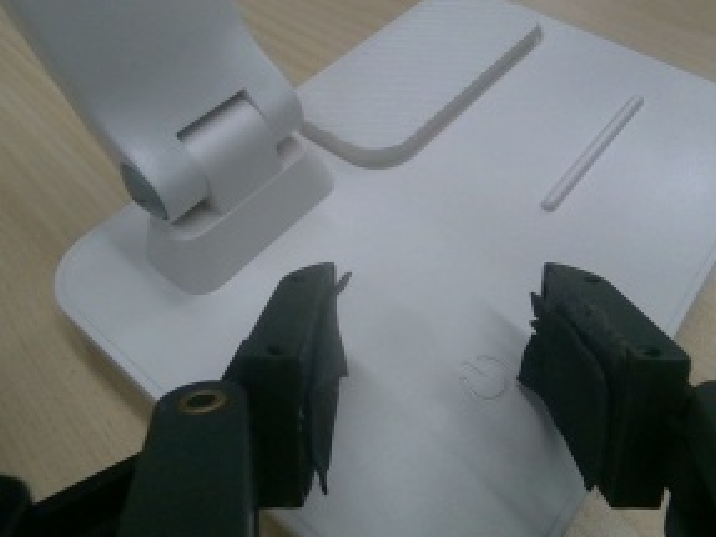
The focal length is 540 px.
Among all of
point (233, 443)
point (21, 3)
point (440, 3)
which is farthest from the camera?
point (440, 3)

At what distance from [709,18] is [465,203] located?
0.511 feet

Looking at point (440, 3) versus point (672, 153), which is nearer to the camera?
point (672, 153)

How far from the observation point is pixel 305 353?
72 mm

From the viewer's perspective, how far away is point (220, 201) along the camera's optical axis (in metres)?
0.117

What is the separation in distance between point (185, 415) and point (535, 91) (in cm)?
14.0

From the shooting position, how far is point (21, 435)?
0.124m

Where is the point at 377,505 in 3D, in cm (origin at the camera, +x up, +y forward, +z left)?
(-4.2, 9.5, -0.4)

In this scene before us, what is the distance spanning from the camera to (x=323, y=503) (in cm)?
9.6

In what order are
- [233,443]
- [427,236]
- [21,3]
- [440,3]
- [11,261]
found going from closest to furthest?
[233,443]
[21,3]
[427,236]
[11,261]
[440,3]

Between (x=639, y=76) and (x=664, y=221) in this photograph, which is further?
(x=639, y=76)

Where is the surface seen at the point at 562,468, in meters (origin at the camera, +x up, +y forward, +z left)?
(-0.037, 0.097, -0.038)

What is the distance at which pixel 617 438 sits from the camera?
0.067 metres

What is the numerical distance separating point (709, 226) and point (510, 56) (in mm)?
78

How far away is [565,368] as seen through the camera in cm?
7.9

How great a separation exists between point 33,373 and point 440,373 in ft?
0.321

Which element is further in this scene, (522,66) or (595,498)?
(522,66)

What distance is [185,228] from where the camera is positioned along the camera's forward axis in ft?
0.385

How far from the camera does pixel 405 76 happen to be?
16.1cm

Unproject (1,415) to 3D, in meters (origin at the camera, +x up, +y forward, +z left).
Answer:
(-0.034, 0.128, 0.081)

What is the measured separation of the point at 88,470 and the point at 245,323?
1.79 inches

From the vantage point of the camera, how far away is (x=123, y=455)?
119 mm
